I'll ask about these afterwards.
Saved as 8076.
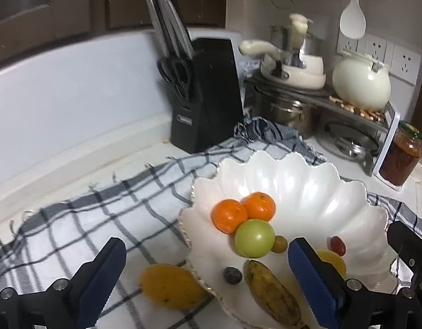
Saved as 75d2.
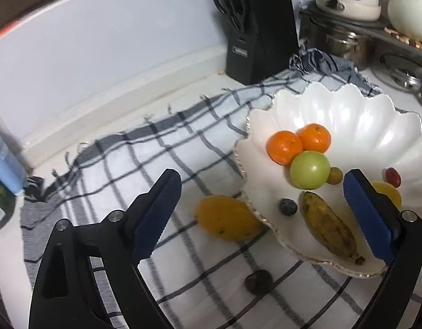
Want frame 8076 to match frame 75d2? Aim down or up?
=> down
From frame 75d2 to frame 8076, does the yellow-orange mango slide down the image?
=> yes
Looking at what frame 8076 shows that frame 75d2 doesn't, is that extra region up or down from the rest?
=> up
